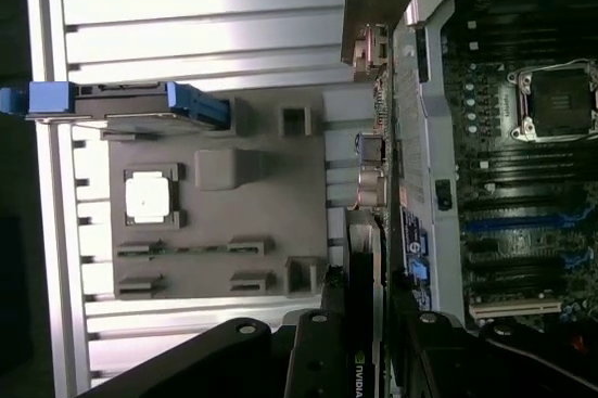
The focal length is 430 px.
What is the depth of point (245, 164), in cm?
34.5
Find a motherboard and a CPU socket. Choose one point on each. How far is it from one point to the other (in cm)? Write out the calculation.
Motherboard: at (575, 150), depth ≈ 42.0 cm
CPU socket: at (560, 101), depth ≈ 42.0 cm
Difference across the image ≈ 5.1 cm
Depth difference = 42.0 - 42.0 = 0.0 cm
Distance = √(difference across the image² + depth difference²) = √(5.1² + 0.0²) = 5.1 cm
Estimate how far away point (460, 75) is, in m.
0.420
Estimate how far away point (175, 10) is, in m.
0.440
